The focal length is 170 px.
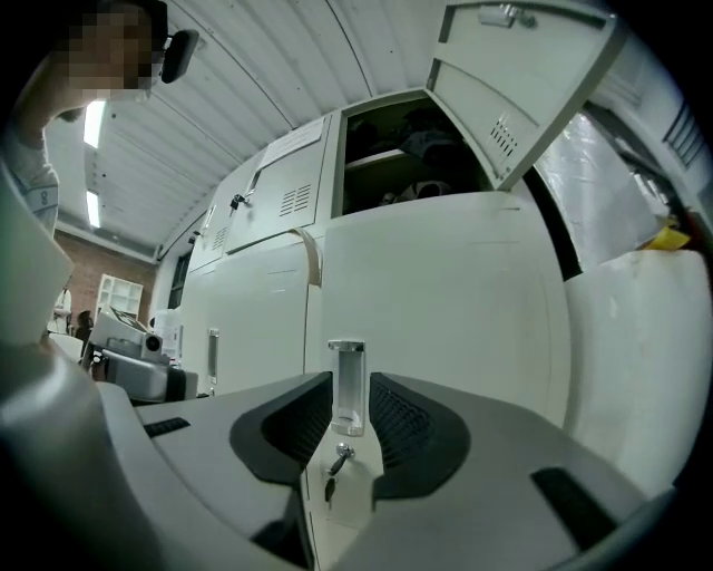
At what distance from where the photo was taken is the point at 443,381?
144 millimetres

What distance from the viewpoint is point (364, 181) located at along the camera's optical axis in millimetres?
370

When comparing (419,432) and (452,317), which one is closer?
(419,432)

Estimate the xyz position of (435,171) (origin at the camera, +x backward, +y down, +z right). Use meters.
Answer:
(-0.277, -0.239, 0.166)

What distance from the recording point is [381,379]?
9.5 centimetres

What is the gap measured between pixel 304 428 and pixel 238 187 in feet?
2.134

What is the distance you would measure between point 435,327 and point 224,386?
0.371 metres

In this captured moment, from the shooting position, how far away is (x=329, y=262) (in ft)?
0.744

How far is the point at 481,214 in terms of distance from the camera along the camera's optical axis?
0.165 metres

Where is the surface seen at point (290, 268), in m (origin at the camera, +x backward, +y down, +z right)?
(-0.251, -0.035, -0.096)

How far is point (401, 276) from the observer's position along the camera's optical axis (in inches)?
7.35

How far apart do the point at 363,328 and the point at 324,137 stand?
0.444 meters

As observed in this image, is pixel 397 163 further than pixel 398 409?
Yes

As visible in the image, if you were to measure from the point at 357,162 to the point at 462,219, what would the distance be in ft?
0.964

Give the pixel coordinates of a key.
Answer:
(338,464)

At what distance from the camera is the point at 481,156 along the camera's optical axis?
0.175 m

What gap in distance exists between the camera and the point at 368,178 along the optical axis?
14.33 inches

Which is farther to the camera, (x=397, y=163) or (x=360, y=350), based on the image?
(x=397, y=163)
